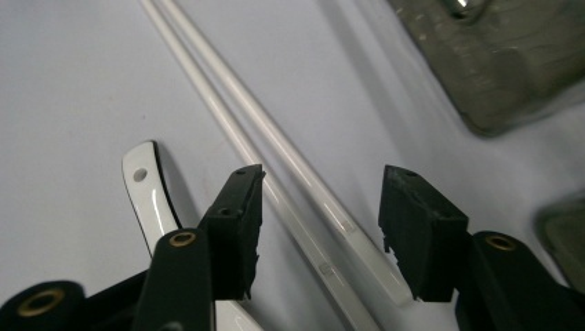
(1) i need the depth for the spot at pixel (359, 254)
(Unit: centimetres)
Solution: 11.6 cm.
(2) is the camera less than 7.2 cm away from the spot at pixel (83, 37)
Solution: No.
(3) what is distance of the spot at pixel (512, 90) to the camera
(Unit: centimetres)
Solution: 9.6 cm.
